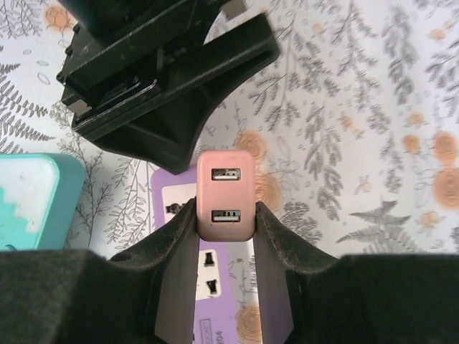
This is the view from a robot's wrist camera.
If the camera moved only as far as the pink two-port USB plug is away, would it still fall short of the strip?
Yes
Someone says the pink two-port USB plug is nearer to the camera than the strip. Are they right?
Yes
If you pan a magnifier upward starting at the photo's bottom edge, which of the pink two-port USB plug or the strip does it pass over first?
The strip
